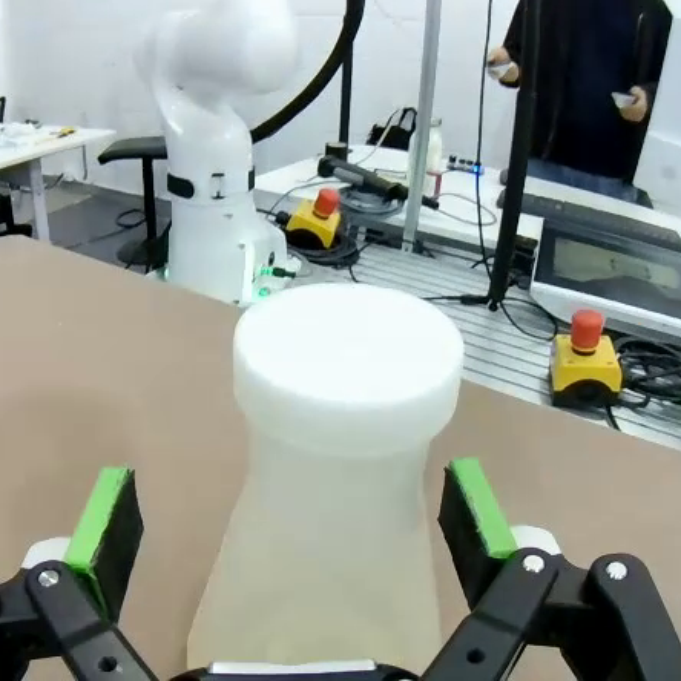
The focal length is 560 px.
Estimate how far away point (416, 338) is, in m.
0.120
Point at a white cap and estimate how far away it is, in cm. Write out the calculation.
Pixel: (347, 370)
Endpoints: (235, 370), (460, 370)
Span in pixels = 460 - 235 = 225 px
Real span: about 4.7 cm
Distance from the camera = focal length * real span / span in pixels = 560 * 4.7 / 225 = 11.7 cm
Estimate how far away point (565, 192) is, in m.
1.247
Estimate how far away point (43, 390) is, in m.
0.380
